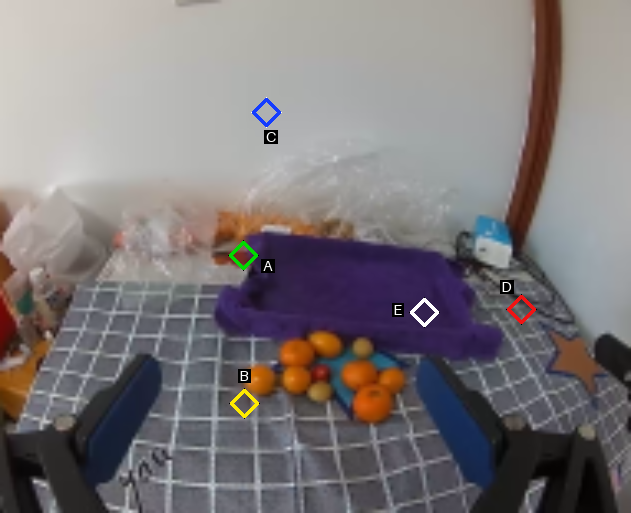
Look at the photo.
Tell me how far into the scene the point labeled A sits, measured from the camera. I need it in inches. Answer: 21.4 inches
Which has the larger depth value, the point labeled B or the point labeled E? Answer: The point labeled E
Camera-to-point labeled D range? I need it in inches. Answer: 18.6 inches
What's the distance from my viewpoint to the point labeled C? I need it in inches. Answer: 21.8 inches
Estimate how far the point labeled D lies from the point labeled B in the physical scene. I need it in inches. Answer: 19.5 inches
